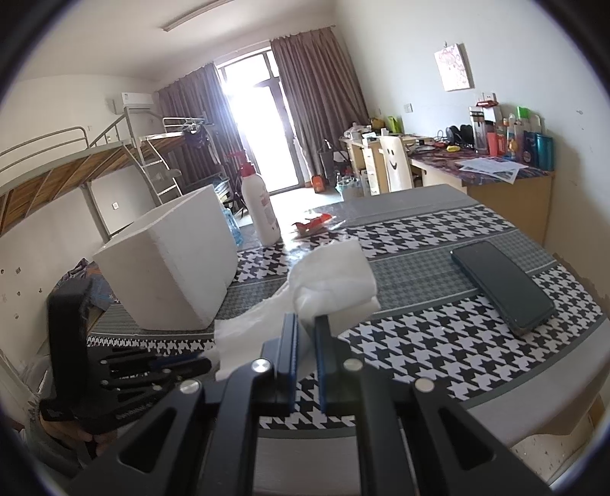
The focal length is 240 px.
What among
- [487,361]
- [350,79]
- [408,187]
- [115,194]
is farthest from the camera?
[350,79]

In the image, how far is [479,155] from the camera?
76.3cm

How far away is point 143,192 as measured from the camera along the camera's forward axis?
8.919ft

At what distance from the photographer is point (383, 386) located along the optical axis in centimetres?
6.4

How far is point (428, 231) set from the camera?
364 mm

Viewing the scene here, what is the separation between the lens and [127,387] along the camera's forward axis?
12.3 centimetres

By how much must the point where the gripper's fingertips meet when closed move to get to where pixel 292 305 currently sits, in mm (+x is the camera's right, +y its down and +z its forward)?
(-8, -11, -1)

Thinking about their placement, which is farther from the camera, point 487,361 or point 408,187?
point 408,187

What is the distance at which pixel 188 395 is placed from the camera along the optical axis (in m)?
0.059

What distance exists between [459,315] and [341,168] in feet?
10.385

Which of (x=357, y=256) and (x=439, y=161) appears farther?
(x=439, y=161)

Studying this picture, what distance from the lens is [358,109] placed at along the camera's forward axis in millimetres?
3101

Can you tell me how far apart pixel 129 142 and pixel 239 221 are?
6.419ft

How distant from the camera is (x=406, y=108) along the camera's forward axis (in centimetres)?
179.1

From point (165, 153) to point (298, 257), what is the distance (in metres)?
3.741

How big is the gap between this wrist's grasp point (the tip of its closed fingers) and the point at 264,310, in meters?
0.028

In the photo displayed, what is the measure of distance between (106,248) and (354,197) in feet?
8.561

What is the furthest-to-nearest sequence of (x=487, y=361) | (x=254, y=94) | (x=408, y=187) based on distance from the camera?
(x=254, y=94) → (x=408, y=187) → (x=487, y=361)

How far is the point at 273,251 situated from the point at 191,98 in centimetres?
417.5

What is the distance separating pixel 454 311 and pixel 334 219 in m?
0.320

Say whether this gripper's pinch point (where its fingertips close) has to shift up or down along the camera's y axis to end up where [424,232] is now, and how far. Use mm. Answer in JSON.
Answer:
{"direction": "up", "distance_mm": 82}

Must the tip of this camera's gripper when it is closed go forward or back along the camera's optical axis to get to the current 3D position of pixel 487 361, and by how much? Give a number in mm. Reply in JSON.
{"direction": "forward", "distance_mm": 21}

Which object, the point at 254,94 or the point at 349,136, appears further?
the point at 254,94

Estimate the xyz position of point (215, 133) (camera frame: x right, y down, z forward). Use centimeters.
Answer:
(-148.0, -207.9, 325.3)

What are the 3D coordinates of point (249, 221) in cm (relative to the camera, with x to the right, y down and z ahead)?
(-76.2, -52.8, 311.0)

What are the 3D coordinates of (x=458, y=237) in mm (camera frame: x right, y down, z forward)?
(251, -37, 323)

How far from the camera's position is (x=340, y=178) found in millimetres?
2856
